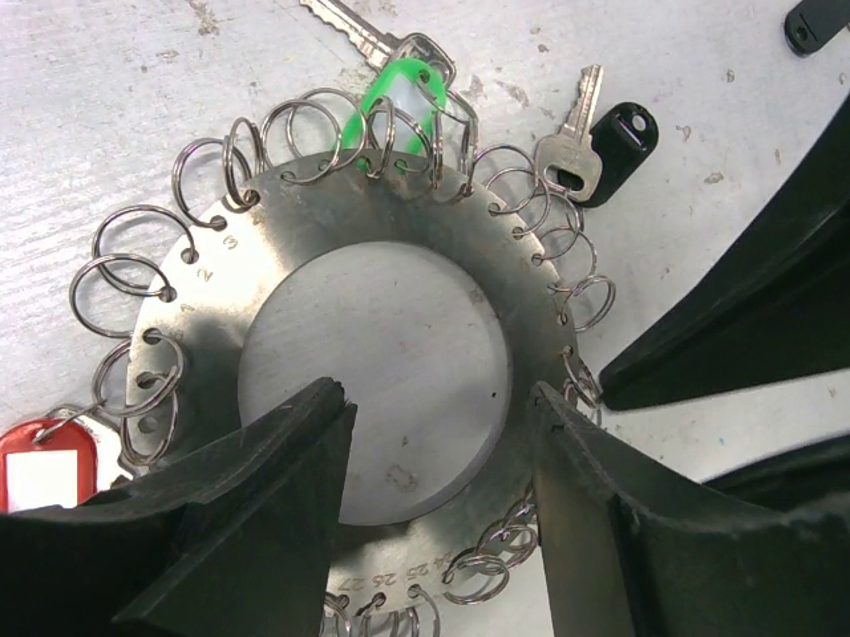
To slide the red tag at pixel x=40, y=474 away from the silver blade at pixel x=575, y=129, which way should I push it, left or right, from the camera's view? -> Left
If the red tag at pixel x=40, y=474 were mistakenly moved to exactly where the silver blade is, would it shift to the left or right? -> Right
